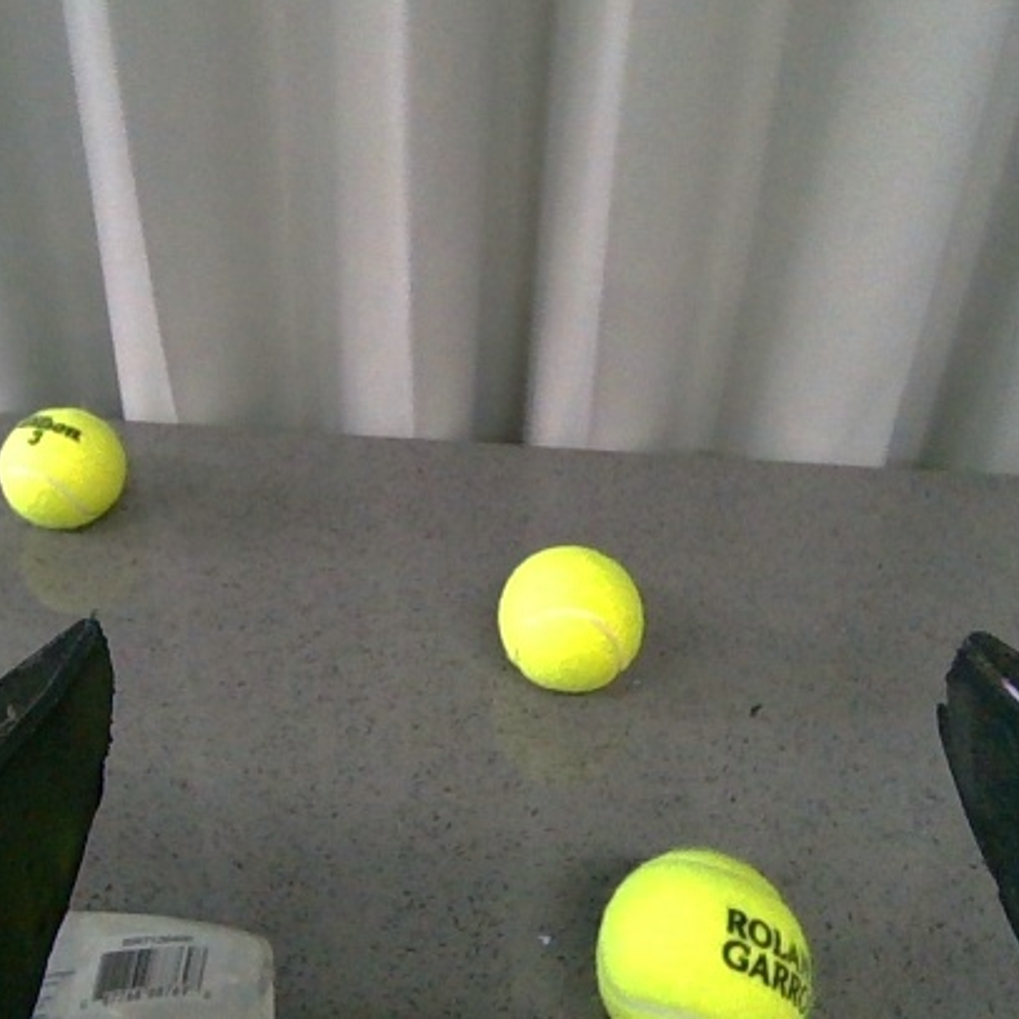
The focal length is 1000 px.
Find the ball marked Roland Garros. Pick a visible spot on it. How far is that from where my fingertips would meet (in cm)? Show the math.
Where the fingertips would meet: pixel (507, 654), depth ≈ 10.0 cm
Ball marked Roland Garros: pixel (704, 935), depth ≈ 29.7 cm
Ahead = object depth - fingertip depth = 29.7 - 10.0 = 19.7 cm
Right of the fingertips ≈ 7.5 cm
Down from the fingertips ≈ 12.9 cm
Total distance = sqrt(ahead^2 + right^2 + down^2) = sqrt(19.7^2 + 7.5^2 + 12.9^2) = 24.7 cm
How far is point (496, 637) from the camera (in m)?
0.509
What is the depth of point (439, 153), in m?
0.574
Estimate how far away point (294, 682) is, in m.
0.480
